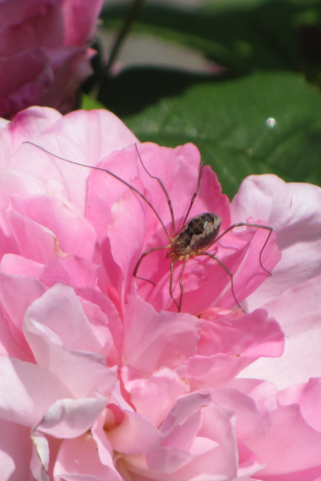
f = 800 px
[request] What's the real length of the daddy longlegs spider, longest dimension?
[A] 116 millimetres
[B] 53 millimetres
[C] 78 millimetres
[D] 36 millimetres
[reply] D
